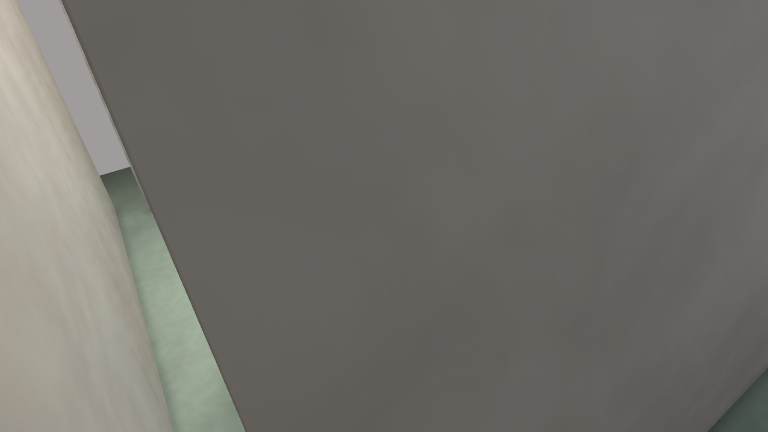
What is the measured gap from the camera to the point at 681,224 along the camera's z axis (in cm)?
78.1

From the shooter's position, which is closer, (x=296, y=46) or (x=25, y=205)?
(x=296, y=46)

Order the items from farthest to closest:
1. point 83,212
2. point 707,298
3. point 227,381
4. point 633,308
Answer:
point 83,212
point 707,298
point 633,308
point 227,381

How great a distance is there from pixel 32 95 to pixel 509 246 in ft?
6.869

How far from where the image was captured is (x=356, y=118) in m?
0.361

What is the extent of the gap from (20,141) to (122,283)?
1.044 metres

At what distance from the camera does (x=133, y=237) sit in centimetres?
320.2

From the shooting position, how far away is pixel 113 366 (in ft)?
3.911

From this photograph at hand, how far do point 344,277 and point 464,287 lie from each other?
0.164 m

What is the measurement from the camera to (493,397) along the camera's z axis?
2.089ft

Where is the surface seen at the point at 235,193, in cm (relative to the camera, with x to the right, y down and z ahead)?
(-10.7, -1.6, 32.8)

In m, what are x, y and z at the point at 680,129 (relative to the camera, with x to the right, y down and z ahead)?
(0.431, -0.126, 0.660)

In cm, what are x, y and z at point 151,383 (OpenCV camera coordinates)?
(-87.2, 62.8, 170.2)

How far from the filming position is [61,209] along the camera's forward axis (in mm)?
1405

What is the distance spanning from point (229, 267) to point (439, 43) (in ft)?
0.814

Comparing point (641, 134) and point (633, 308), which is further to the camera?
point (633, 308)

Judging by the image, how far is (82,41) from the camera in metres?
0.250

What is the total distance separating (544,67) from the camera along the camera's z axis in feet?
1.503

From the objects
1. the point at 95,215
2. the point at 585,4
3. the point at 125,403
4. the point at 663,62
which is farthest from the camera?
the point at 95,215

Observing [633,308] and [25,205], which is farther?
[25,205]

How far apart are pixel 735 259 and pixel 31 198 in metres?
1.636

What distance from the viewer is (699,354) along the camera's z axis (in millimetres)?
1119

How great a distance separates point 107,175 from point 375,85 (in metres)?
4.874
